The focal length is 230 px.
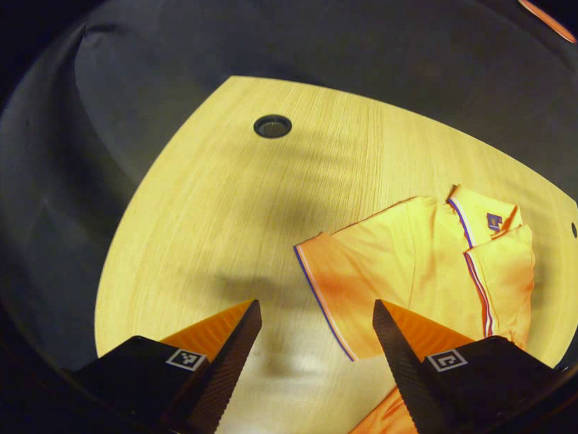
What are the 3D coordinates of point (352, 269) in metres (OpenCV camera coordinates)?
(0.065, 0.063, 0.220)

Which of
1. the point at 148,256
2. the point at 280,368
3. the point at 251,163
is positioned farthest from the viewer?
the point at 251,163

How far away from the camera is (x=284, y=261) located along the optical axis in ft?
0.74

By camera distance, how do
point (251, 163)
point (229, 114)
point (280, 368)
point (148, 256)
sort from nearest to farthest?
point (280, 368)
point (148, 256)
point (251, 163)
point (229, 114)

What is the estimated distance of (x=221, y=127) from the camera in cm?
30.7

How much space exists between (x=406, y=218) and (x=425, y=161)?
4.96 inches

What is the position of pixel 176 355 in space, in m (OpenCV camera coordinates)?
(-0.052, 0.068, 0.071)

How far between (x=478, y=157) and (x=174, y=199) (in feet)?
1.67

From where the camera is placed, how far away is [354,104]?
33.5 centimetres

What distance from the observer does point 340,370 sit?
0.18m

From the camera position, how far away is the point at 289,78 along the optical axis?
1.080ft

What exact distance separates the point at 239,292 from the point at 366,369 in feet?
0.54

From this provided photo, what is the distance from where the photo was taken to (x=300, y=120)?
1.038ft

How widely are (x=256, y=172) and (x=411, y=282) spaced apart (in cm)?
23.8

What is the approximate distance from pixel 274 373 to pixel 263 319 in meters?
0.07

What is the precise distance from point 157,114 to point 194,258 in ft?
1.19

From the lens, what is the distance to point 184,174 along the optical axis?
0.888 ft

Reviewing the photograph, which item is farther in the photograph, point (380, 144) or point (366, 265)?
point (380, 144)

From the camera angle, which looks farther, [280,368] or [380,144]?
[380,144]

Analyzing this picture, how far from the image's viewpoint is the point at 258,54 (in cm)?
28.6

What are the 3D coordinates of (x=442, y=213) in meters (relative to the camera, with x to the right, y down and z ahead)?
(0.200, -0.004, 0.245)

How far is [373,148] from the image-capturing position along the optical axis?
294 mm

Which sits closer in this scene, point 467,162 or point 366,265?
point 366,265
